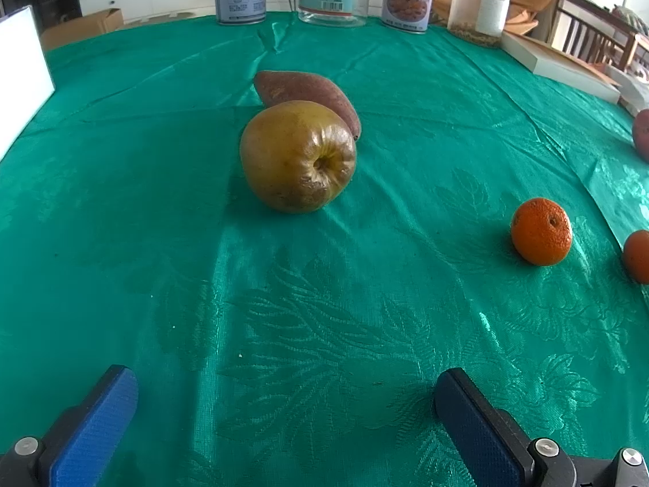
Order the brown fruit seen at (297,152) and the box seen at (102,22) by distance to the camera: which is closest?
Answer:
the brown fruit
With the gripper opened to 3 cm, will the brown fruit seen at (297,152) fit between the fingers? Return a boolean.
Answer:
false
